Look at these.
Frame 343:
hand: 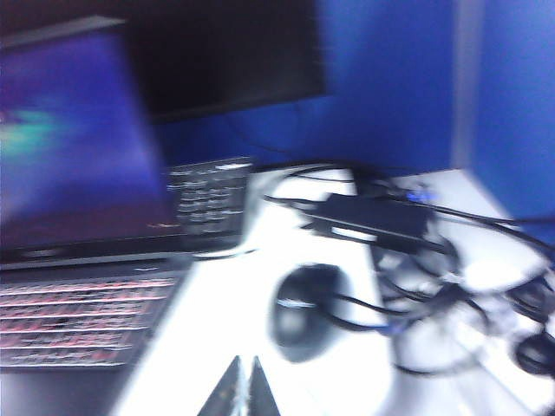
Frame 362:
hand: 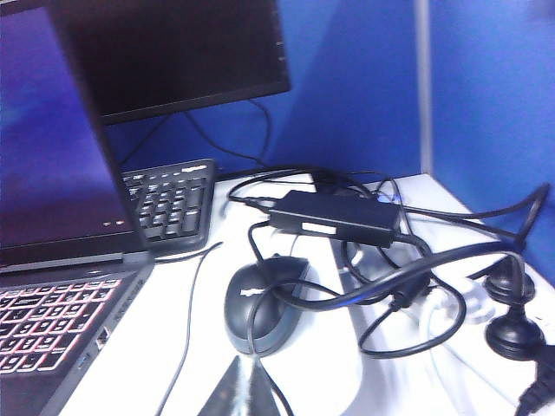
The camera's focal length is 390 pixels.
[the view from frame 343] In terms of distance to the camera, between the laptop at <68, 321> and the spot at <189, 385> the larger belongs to the laptop at <68, 321>.
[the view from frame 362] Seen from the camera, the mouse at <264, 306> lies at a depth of 26.7 centimetres.
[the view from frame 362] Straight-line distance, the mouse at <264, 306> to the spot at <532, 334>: 18.0 centimetres.
